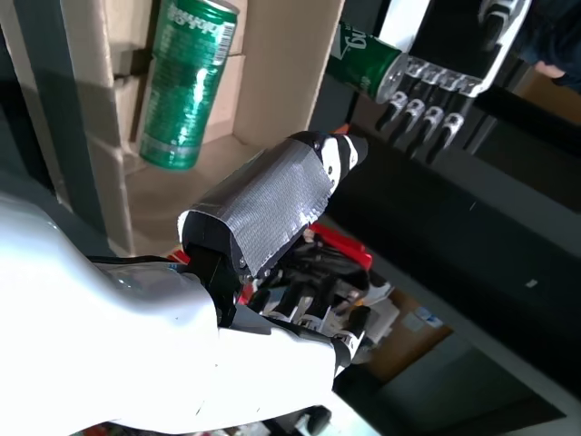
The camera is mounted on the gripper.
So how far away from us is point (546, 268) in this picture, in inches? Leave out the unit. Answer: 90
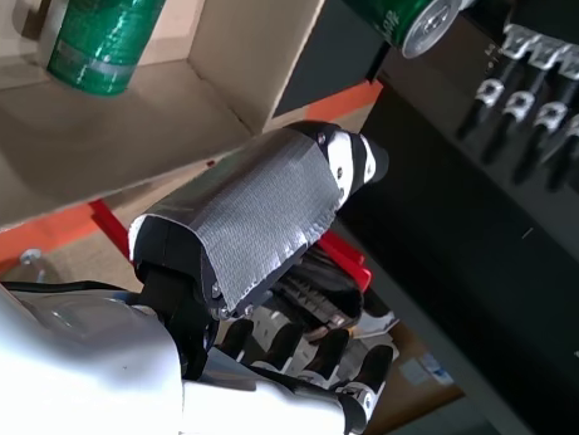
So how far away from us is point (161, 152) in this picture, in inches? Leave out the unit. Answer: 12
